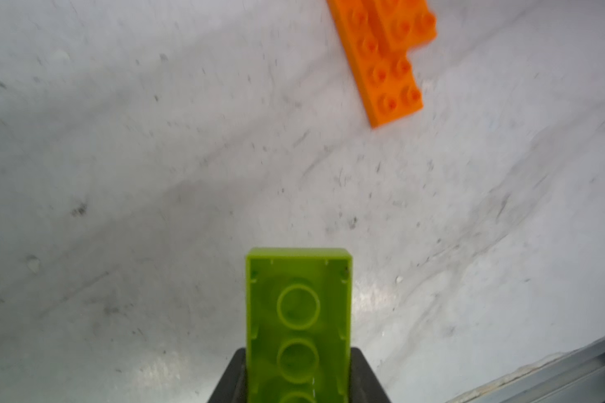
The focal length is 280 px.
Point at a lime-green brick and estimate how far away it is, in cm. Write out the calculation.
Position in the image: (297, 281)
Opposite edges: (246, 348), (349, 348)
Size in pixels = 349 − 246 = 103 px
True size ≈ 2.9 cm
Distance = focal length × true size ÷ size in pixels = 280 × 2.9 ÷ 103 = 7.9 cm
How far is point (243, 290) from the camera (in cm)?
14.6
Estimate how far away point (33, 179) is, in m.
0.128
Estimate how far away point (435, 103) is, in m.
0.169
